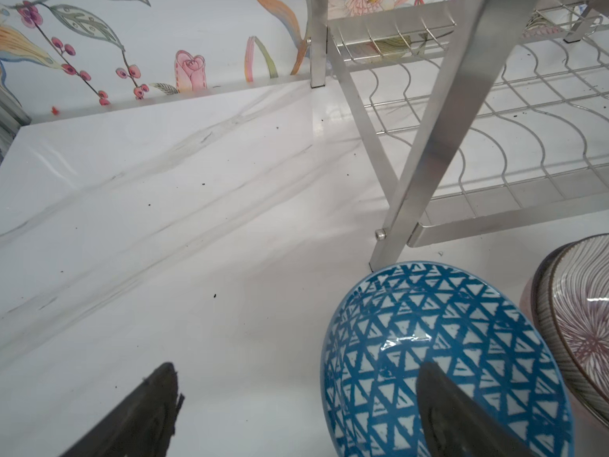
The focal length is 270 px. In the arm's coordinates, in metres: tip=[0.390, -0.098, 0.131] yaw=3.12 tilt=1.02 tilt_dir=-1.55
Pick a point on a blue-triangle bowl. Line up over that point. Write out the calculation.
Blue-triangle bowl: at (414, 325)
Spot straight below the gripper: (306, 392)
Gap right in the image ≈ 0.076 m
Gap up in the image ≈ 0.036 m
Image right, in the arm's axes = (cos(yaw), sin(yaw)) = (cos(3.12), sin(3.12)) = (-1.000, 0.022)
Image up, in the arm's axes = (-sin(yaw), cos(yaw)) = (-0.022, -1.000)
Move = gap right * image right + gap up * image up = 0.076 * (-1.000, 0.022) + 0.036 * (-0.022, -1.000) = (-0.077, -0.034) m
Target = tip + move = (0.390, -0.098) + (-0.077, -0.034) = (0.313, -0.132) m
Distance to move = sqrt((-0.077)^2 + (-0.034)^2) = 0.084 m
Lined up before moving (within 0.02 m)? 0.084 >= 0.02, so no
